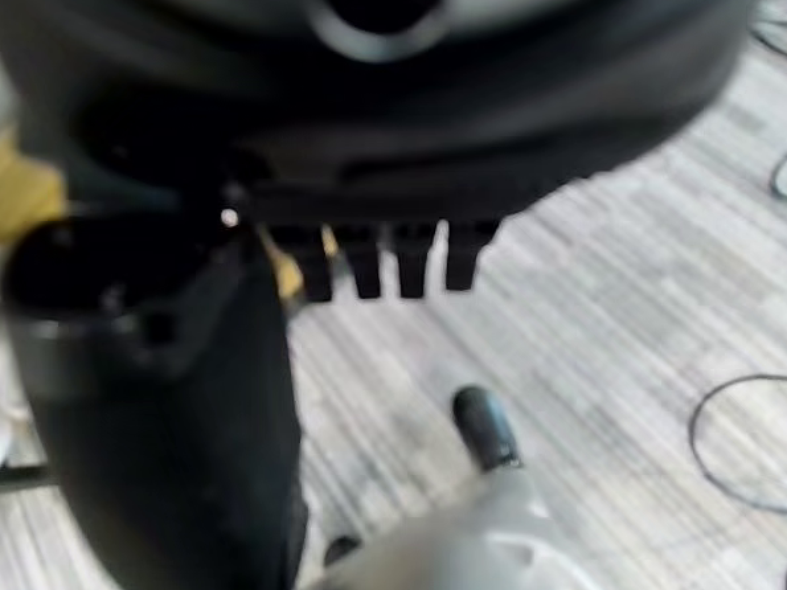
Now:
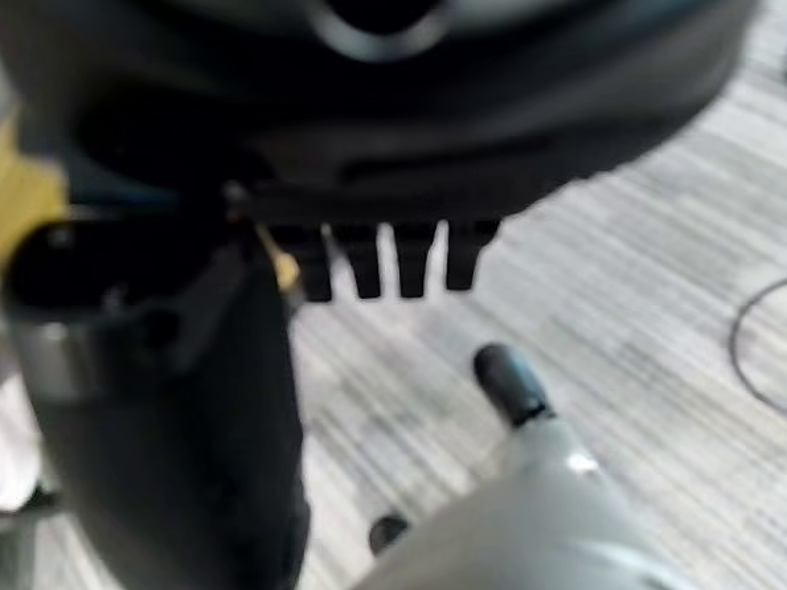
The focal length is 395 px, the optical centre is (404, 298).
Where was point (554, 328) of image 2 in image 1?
[533, 381]
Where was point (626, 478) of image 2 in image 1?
[578, 534]
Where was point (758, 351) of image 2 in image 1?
[713, 434]
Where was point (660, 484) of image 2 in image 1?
[608, 545]
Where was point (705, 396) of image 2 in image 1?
[660, 467]
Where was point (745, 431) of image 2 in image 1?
[691, 506]
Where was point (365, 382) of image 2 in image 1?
[345, 403]
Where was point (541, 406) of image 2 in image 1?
[511, 455]
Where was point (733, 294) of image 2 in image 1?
[699, 378]
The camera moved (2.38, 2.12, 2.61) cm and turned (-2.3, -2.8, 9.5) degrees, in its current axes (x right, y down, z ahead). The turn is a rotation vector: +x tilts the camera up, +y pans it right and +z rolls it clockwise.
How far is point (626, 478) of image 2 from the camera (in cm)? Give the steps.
In image 1: (578, 534)
Lens distortion: small
Without the rotation = (578, 534) rotated by (2.3, 2.8, -9.5) degrees = (633, 485)
Parallax in x = 633 − 626 = 7 px, too small to triangulate
Depth by eye ≈ 48.0 cm
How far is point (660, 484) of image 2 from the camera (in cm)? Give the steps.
In image 1: (608, 545)
Lens distortion: small
Without the rotation = (608, 545) rotated by (2.3, 2.8, -9.5) degrees = (665, 492)
Parallax in y = 492 − 484 = 8 px, too small to triangulate
Depth by eye ≈ 46.8 cm
